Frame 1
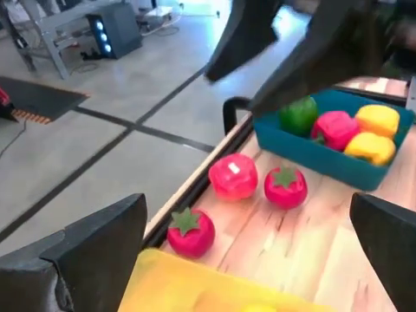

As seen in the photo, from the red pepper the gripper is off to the left.
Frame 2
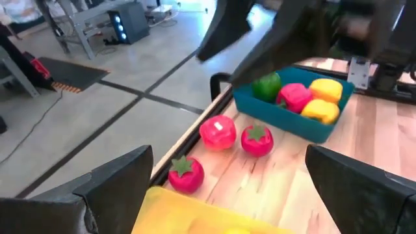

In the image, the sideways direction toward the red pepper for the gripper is right.
